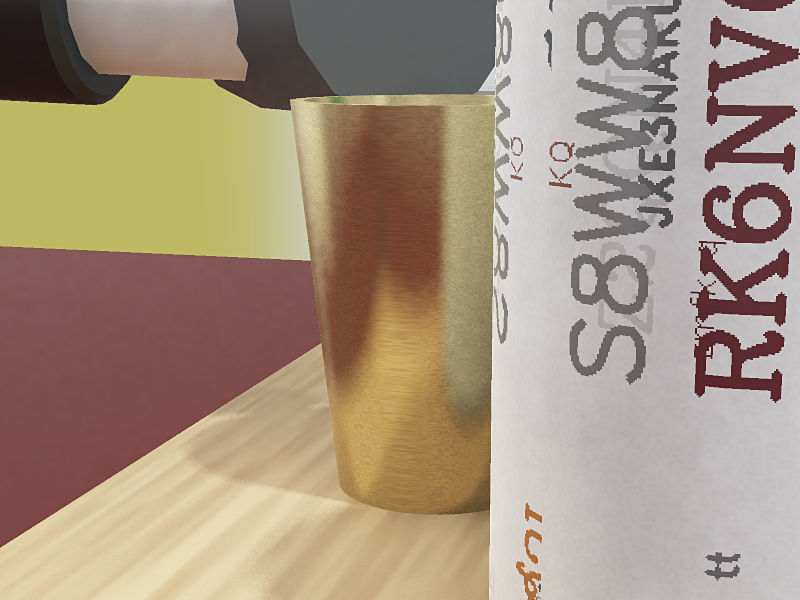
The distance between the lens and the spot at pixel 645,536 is 18 cm.
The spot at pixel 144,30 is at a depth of 34 cm.
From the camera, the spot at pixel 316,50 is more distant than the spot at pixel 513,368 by 12 cm.
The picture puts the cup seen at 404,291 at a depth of 27 cm.
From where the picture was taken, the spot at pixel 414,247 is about 27 cm away.
